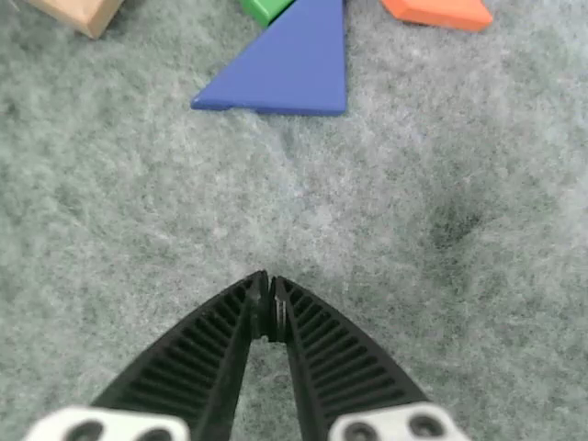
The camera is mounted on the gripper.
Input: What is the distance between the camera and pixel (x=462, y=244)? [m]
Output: 0.148
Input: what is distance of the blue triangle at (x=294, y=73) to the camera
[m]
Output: 0.131
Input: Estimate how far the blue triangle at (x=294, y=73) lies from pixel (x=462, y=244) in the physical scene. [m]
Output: 0.083
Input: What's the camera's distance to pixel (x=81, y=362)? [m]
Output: 0.123
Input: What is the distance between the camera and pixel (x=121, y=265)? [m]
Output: 0.126
